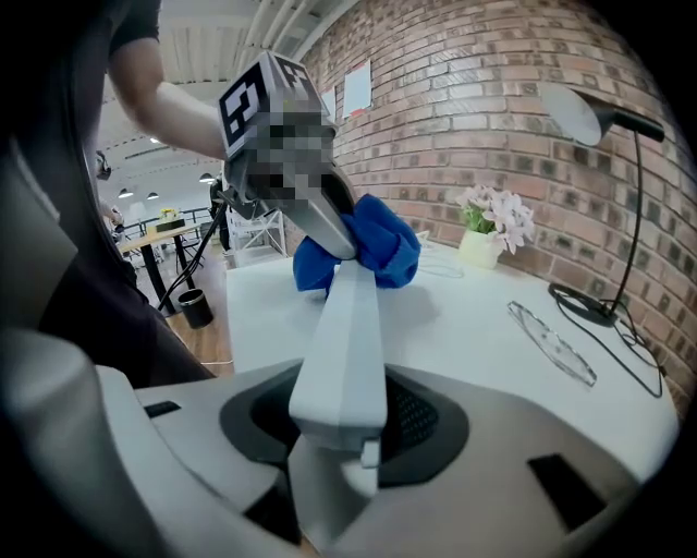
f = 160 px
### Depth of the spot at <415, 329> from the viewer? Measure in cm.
15.5

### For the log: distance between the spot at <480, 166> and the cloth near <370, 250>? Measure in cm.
51.5

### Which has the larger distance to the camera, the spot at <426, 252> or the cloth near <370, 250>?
spot at <426, 252>

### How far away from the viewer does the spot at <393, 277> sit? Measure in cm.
15.4

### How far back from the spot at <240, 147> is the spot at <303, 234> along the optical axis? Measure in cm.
133.7

